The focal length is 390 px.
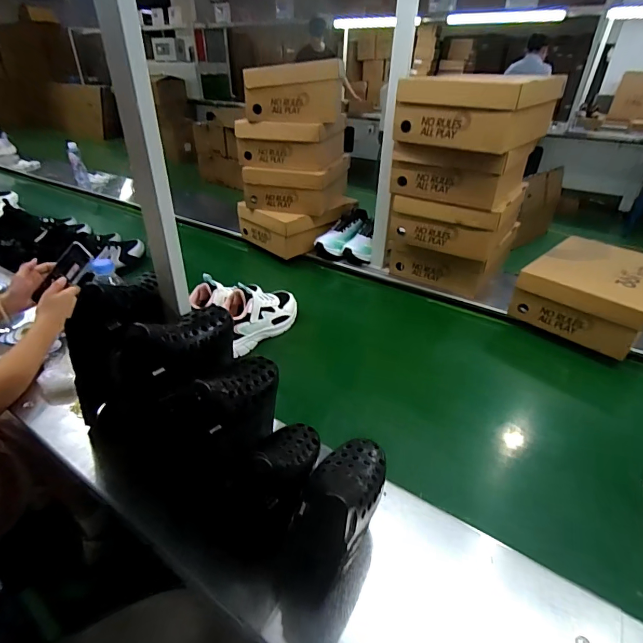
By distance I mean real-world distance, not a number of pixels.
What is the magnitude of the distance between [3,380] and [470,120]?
36.35 inches

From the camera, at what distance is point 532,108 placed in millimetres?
717

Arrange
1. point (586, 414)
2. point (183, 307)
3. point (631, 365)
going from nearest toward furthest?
point (183, 307), point (586, 414), point (631, 365)

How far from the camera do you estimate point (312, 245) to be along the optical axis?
1185mm

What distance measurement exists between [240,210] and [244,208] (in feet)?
0.070

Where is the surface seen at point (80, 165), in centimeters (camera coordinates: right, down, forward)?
(-109.4, -70.9, 178.7)

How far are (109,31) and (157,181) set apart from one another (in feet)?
0.465

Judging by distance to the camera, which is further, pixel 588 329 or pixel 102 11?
pixel 588 329

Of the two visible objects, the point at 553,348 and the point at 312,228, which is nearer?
the point at 553,348

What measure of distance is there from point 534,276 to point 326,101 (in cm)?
65.9

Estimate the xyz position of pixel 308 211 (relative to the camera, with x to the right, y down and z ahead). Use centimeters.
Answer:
(-3.8, -31.3, 111.5)

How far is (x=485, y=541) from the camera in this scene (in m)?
0.466

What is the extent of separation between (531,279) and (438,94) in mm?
420

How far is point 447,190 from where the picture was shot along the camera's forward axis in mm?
842

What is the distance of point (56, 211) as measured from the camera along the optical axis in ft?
5.486

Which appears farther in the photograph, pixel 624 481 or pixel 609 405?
pixel 609 405

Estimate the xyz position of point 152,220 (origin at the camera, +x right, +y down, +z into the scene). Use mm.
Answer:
(-206, -123, 481)

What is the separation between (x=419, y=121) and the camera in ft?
2.596

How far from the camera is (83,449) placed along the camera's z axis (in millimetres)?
588

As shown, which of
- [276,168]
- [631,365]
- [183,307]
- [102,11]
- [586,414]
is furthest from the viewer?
[276,168]

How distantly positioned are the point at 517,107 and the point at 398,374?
1.700 ft

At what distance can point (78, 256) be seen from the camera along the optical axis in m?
0.845

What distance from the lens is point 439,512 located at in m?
0.502
